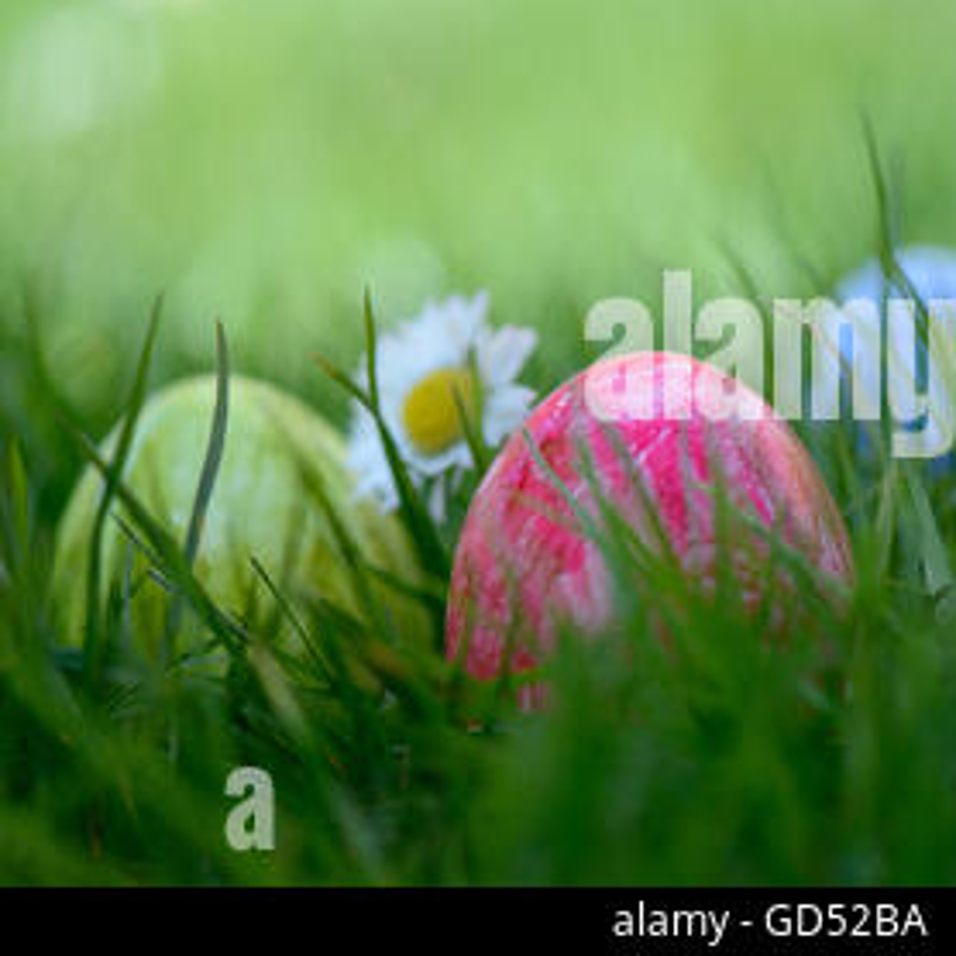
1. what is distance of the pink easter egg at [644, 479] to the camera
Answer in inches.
11.1 inches
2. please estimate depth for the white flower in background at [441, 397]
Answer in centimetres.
31.9 centimetres
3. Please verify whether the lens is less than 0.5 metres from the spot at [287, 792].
yes
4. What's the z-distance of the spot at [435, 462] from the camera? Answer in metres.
0.317 metres
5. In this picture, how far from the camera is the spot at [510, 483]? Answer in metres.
0.285 metres
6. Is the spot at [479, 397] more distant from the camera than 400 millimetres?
no
